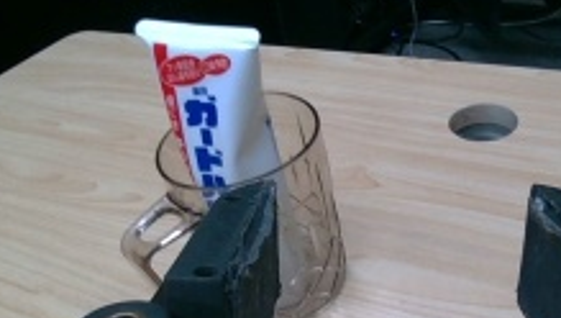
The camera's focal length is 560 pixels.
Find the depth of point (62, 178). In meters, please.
It's 0.470m away.
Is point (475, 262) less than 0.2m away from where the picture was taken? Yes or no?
no
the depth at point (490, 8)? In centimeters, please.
About 155.6cm from the camera.
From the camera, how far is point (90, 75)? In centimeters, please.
The camera is 62.4cm from point (90, 75).
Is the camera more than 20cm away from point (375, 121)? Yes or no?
yes
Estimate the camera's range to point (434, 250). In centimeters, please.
Somewhere near 30.9cm.
